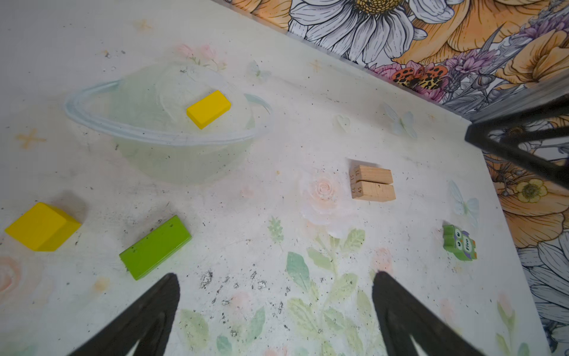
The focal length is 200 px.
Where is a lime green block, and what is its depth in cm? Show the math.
Location: (147, 254)
Edges: (147, 235), (164, 260)
Size in pixels = √((164 - 147)² + (260 - 235)²) = 30 px
Physical size ≈ 3.0 cm
Depth = focal length · physical size / size in pixels = 200 · 3.0 / 30 = 20.0 cm
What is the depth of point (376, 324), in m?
0.300
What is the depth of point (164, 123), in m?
0.282
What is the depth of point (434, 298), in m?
0.356
